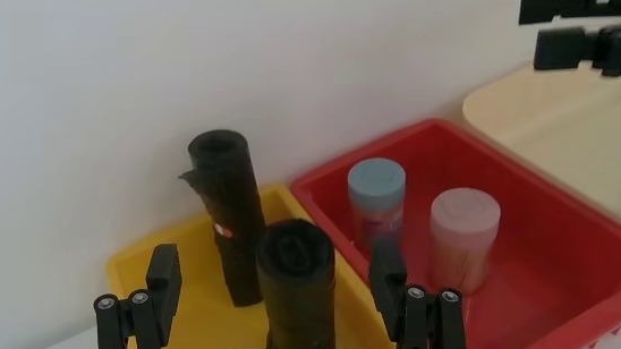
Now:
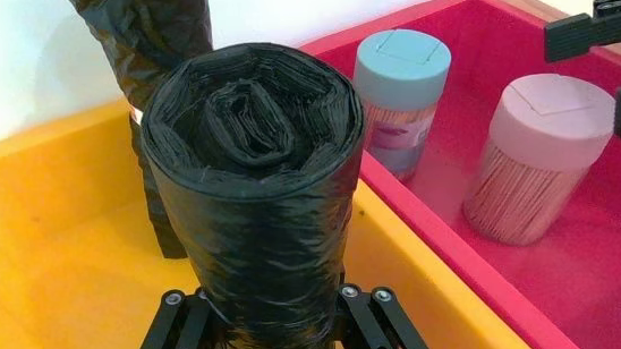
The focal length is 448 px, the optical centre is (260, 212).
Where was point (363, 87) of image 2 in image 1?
[353, 199]
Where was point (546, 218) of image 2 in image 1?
[475, 276]
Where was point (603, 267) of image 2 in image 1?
[520, 307]
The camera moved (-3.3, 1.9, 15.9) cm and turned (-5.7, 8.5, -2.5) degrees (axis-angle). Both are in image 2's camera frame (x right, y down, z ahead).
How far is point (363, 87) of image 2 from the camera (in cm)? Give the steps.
Same point in image 1: (353, 199)
Lens distortion: small
Corrected for the turn = (353, 199) rotated by (5.7, -8.5, 2.5) degrees = (287, 157)
Disparity in x = 287 - 363 = -76 px
Pixels from centre = 287 - 260 = 27 px
Depth = (focal length · move right - pixels from centre · move ahead) / disparity = (448 · (-3.3) - 27 · 15.9) / (-76) = (-1478.4 - 429.3) / (-76) = -1907.7 / (-76) = 25.1 cm
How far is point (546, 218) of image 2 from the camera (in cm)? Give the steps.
Same point in image 1: (475, 276)
Lens distortion: small
Corrected for the turn = (475, 276) rotated by (5.7, -8.5, 2.5) degrees = (395, 236)
Disparity in x = 395 - 546 = -151 px
Pixels from centre = 395 - 260 = 135 px
Depth = (focal length · move right - pixels from centre · move ahead) / disparity = (448 · (-3.3) - 135 · 15.9) / (-151) = (-1478.4 - 2146.5) / (-151) = -3624.9 / (-151) = 24.0 cm
